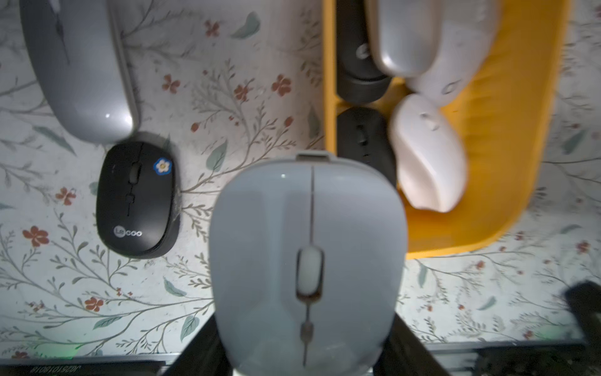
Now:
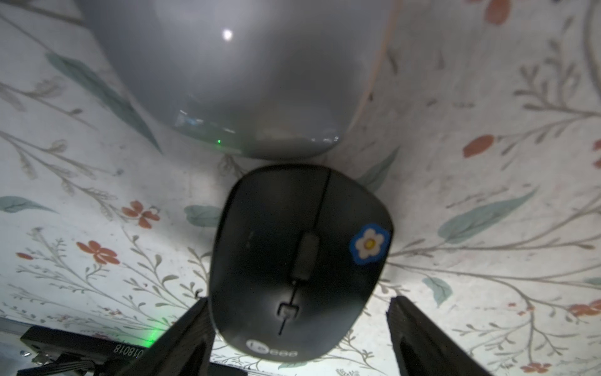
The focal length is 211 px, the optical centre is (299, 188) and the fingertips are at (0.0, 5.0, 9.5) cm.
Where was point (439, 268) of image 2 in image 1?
[221, 189]
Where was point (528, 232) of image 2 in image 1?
[240, 158]
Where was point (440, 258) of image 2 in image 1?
[217, 182]
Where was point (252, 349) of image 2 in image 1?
[117, 235]
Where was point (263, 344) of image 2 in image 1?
[122, 227]
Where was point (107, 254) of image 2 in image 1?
[41, 235]
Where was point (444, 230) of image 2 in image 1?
[208, 165]
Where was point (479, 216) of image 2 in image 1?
[216, 155]
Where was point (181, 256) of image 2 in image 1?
[89, 221]
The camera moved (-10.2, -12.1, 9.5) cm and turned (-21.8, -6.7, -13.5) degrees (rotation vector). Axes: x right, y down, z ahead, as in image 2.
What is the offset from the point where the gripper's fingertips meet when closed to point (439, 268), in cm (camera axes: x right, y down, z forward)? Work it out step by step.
Same point in image 1: (221, 189)
Lens distortion: small
With the camera's turn undone = (221, 189) rotated by (21.8, 6.7, 13.5) degrees = (254, 90)
Shift in x = 254 - 439 = -185 px
Pixels from centre = 254 - 299 = -45 px
Depth = (focal length * move right - pixels from centre * move ahead) / shift = (211 * (-10.2) - (-45) * 9.5) / (-185) = (-2152.2 - (-427.5)) / (-185) = -1724.7 / (-185) = 9.3 cm
Right of the camera ~ 6.2 cm
Down from the camera ~ 3.3 cm
From the fingertips = (right, down, depth) - fingertips = (6.2, 3.3, 9.3) - (0.0, 5.0, 9.5) = (6.2, -1.7, -0.2) cm
Between the fingers? no
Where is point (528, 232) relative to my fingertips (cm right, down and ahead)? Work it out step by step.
Same point in image 1: (240, 158)
Lens distortion: small
With the camera's turn undone = (240, 158) rotated by (21.8, 6.7, 13.5) degrees = (279, 57)
Shift in x = 279 - 528 = -249 px
Pixels from centre = 279 - 299 = -20 px
Depth = (focal length * move right - pixels from centre * move ahead) / shift = (211 * (-10.2) - (-20) * 9.5) / (-249) = (-2152.2 - (-190)) / (-249) = -1962.2 / (-249) = 7.9 cm
Right of the camera = (x - centre x) * depth / focal length = (528 - 299) * 7.9 / 211 = 8.6 cm
Down from the camera = (y - centre y) * depth / focal length = (232 - 188) * 7.9 / 211 = 1.6 cm
From the fingertips = (right, down, depth) - fingertips = (8.6, 1.6, 7.9) - (0.0, 5.0, 9.5) = (8.6, -3.4, -1.6) cm
Between the fingers? no
